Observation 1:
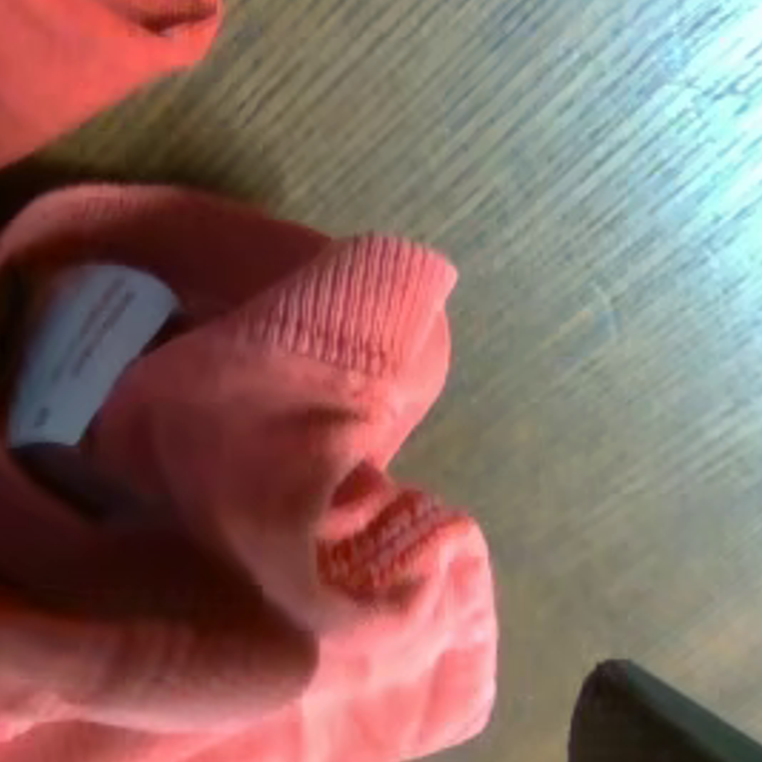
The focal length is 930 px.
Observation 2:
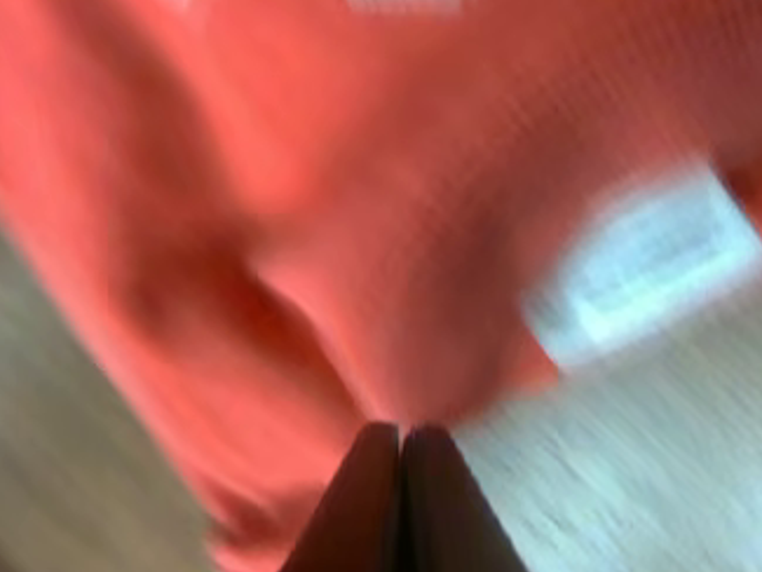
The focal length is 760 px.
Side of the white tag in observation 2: right.
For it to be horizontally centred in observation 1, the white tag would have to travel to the right.
